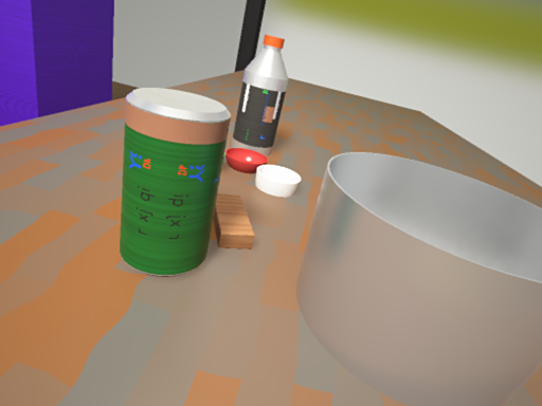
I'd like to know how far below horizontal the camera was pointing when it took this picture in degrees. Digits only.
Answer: 25
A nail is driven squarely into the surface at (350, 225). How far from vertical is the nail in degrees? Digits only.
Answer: 88
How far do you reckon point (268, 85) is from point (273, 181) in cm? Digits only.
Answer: 16.6
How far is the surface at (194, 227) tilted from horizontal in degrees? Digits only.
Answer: 90
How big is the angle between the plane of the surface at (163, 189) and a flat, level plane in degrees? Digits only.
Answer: 90
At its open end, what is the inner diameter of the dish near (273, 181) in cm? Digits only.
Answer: 5.3
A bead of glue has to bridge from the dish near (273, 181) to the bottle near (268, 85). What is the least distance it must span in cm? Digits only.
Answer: 8.6
